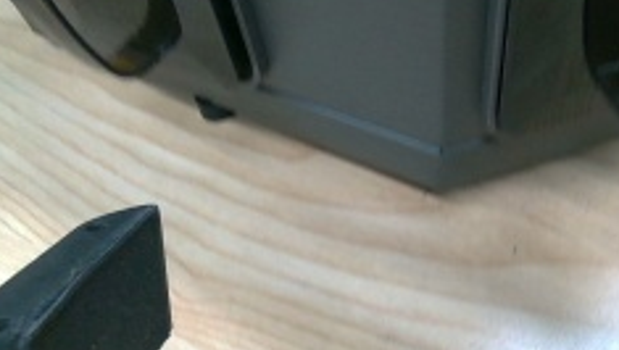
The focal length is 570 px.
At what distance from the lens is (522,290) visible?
15.2 centimetres

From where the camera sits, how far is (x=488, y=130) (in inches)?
5.74

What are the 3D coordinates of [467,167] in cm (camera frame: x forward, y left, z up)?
(15.9, -4.5, 0.2)

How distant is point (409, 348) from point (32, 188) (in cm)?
14.4

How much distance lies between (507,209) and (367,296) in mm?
51

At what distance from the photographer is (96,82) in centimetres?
24.0

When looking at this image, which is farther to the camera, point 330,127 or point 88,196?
point 88,196

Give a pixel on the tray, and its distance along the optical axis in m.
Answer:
(362, 22), 0.132 m

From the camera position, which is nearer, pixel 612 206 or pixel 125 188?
pixel 612 206

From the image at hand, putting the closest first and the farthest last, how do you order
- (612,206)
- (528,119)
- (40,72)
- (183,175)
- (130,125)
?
(528,119)
(612,206)
(183,175)
(130,125)
(40,72)

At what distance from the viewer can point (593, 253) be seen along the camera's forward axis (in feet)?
0.509

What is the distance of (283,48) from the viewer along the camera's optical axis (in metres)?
0.159

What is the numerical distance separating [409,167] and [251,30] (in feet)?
0.191

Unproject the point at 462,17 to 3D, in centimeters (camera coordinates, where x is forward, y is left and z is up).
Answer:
(11.6, -3.1, 3.2)

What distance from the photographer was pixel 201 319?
6.50 inches

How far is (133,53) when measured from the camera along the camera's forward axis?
0.573ft

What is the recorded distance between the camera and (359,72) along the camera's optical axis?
147 millimetres

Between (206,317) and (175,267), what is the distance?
2.1 cm
